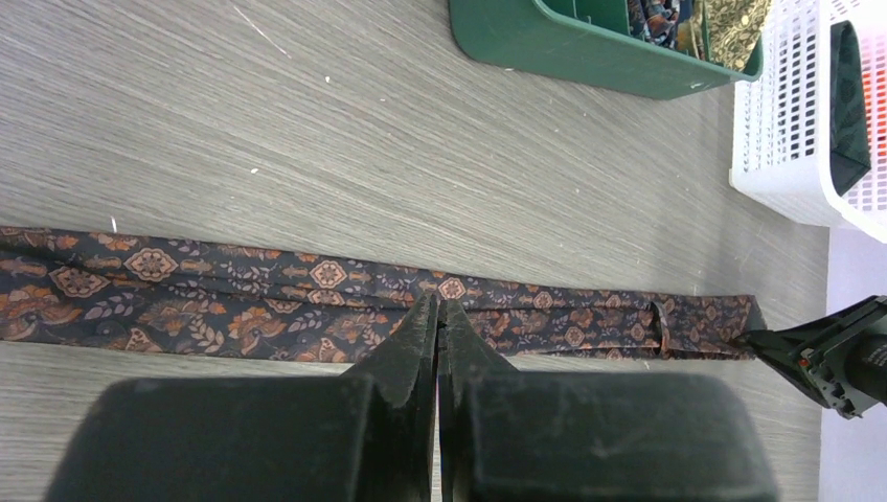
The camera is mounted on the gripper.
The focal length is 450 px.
Is the green tray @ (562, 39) right of the gripper or left of it?
Right
What distance separates the green tray from the camera?
11.3 inches
